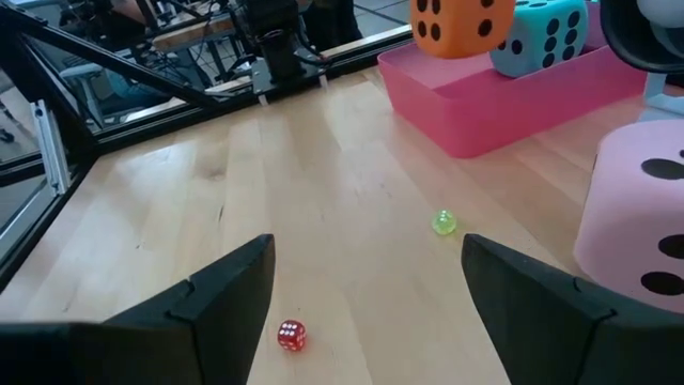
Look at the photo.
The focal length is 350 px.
The lateral offset of the pink tray at (476,108) from the gripper fingertips is 111 millimeters to the right.
Aligning the TCP with the small red die requires a shift to the left.
In the gripper's forward direction, the gap from the tips to the small red die measures 77 millimeters.
